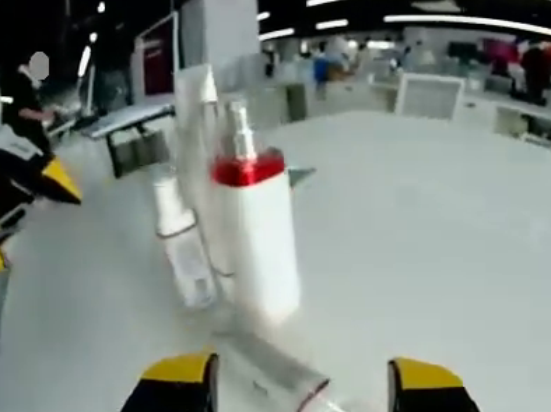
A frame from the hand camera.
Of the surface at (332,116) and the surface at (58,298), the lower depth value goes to the surface at (58,298).
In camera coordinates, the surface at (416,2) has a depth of 2826 mm.
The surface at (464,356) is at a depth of 157 mm.
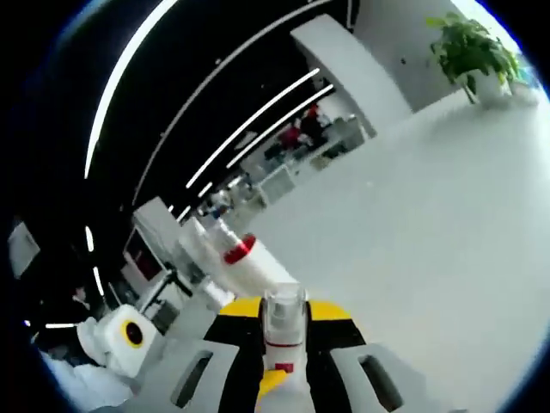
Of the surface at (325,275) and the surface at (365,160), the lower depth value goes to the surface at (325,275).
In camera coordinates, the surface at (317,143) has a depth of 3726 mm.
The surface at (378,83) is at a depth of 1862 mm.
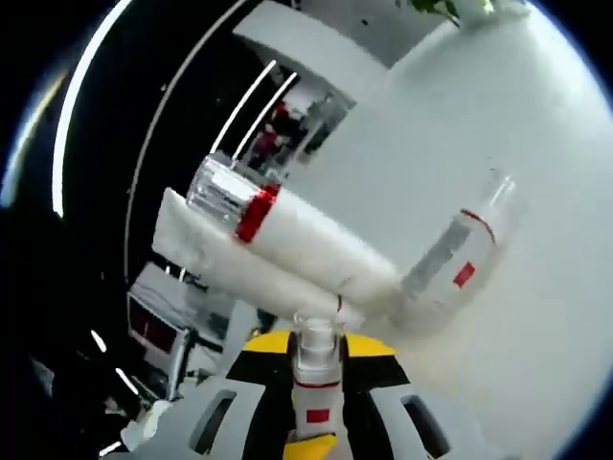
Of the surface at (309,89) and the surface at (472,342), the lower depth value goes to the surface at (472,342).
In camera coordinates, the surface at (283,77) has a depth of 2690 mm.
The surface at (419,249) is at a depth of 158 mm.
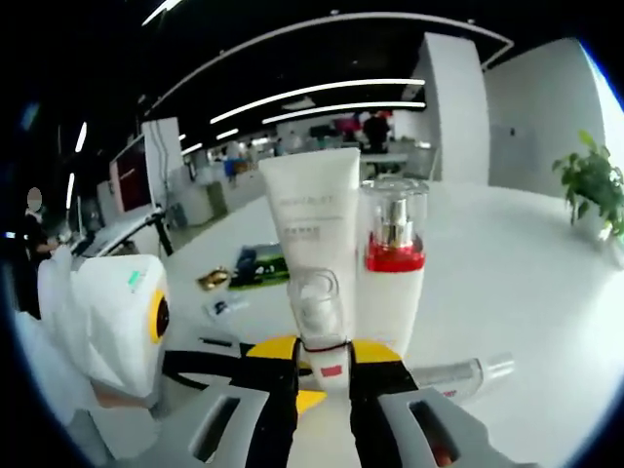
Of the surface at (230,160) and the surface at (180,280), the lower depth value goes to the surface at (180,280).
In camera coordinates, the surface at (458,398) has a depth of 116 mm.
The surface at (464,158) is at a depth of 2041 mm.
